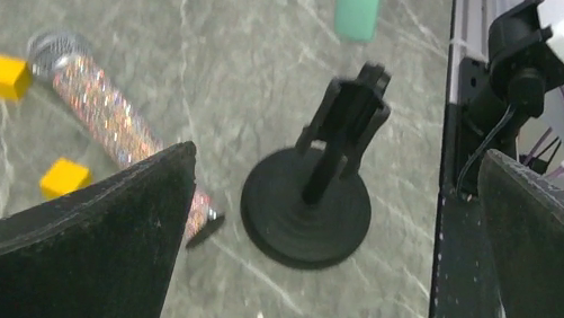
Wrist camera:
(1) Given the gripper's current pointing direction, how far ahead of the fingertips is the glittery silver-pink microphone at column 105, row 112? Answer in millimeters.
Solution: The along-axis distance from the fingertips to the glittery silver-pink microphone at column 105, row 112 works out to 155 millimeters.
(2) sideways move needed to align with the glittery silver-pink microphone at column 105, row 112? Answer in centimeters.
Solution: The horizontal offset in the image from the tool tip to the glittery silver-pink microphone at column 105, row 112 is 19.6 centimeters left.
